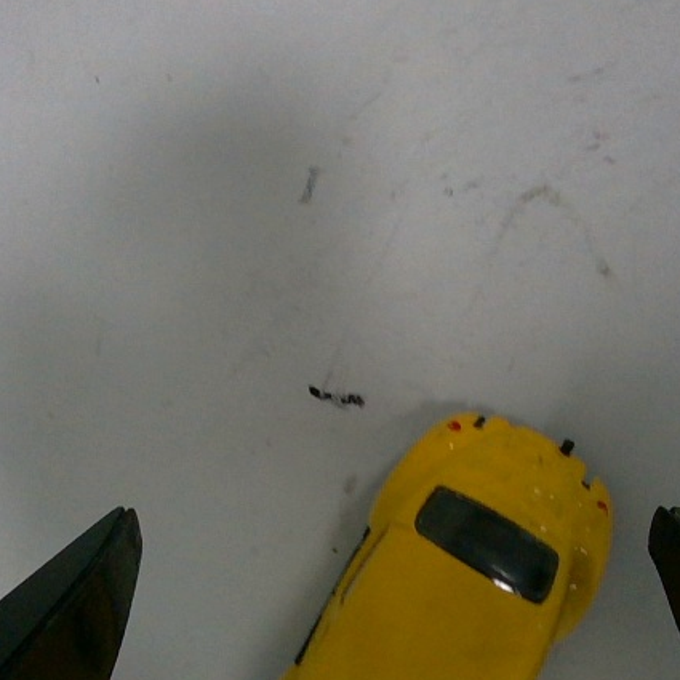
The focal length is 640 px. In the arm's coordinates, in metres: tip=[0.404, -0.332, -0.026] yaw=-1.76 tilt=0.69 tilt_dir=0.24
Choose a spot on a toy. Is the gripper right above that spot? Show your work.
Toy: pixel (450, 612)
Going straight down, the gripper lands at: (410, 501)
Offset right in the picture ≈ 0.008 m
Offset up in the picture ≈ -0.019 m
Picture right, in the arm's axes = (cos(yaw), sin(yaw)) = (cos(-1.76), sin(-1.76)) = (-0.188, -0.982)
Picture up, in the arm's axes = (-sin(yaw), cos(yaw)) = (0.982, -0.188)
Move = offset right * picture right + offset up * picture up = 0.008 * (-0.188, -0.982) + (-0.019) * (0.982, -0.188) = (-0.020, -0.004) m
Goal = tip + move = (0.404, -0.332) + (-0.020, -0.004) = (0.384, -0.336) m
Distance to move = sqrt((-0.020)^2 + (-0.004)^2) = 0.02040 m
Lined up (within 0.02 m)? 0.02040 >= 0.02, so no
